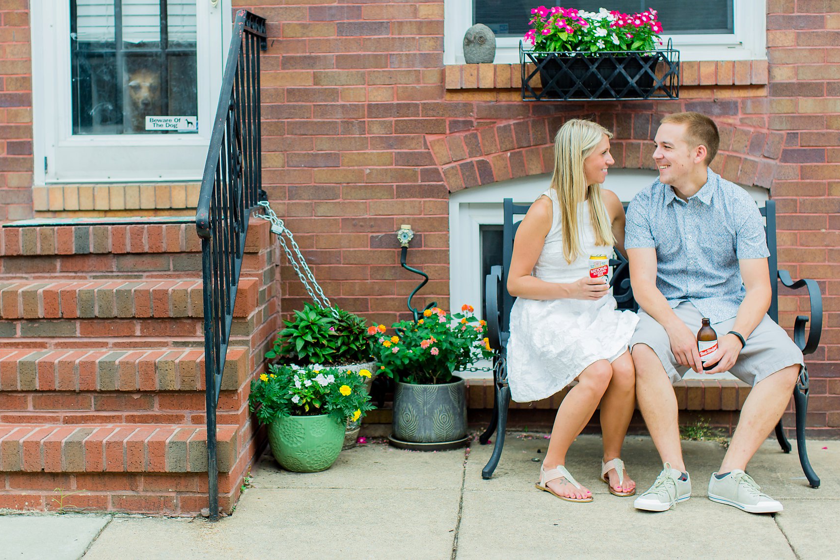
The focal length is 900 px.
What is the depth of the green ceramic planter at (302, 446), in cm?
350.8
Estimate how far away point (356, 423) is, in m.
3.881
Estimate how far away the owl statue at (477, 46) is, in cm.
407.0
